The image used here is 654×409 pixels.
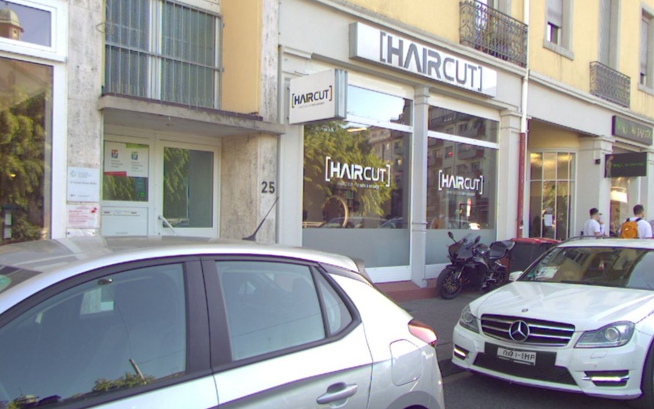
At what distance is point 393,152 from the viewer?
1030cm

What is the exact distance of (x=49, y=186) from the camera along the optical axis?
589 cm

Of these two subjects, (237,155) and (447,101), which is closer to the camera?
(237,155)

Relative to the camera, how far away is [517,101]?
1246 cm

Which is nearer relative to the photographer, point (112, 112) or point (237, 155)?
point (112, 112)

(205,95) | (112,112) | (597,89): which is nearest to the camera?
(112,112)

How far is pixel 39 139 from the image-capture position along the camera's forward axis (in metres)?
6.68

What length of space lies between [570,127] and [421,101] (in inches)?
286

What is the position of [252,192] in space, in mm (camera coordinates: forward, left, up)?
(7787, 1026, 158)

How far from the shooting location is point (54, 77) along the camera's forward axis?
5740mm

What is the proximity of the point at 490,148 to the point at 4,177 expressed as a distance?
912cm

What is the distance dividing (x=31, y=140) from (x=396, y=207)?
19.4 ft

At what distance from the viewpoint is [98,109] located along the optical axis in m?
6.13

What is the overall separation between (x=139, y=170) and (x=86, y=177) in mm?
1342

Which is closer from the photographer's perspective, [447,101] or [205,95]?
[205,95]

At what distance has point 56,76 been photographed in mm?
5877

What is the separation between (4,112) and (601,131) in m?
13.9

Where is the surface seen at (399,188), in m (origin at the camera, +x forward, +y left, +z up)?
(10.32, -1.26, 0.27)

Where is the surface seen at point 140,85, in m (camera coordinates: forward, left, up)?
(7.40, 2.43, 1.48)

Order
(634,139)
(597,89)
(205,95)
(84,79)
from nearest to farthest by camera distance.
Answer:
(84,79) < (205,95) < (597,89) < (634,139)

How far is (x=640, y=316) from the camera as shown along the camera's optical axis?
496 centimetres

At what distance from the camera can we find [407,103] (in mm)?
10520

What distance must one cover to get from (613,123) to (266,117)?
12.0 m
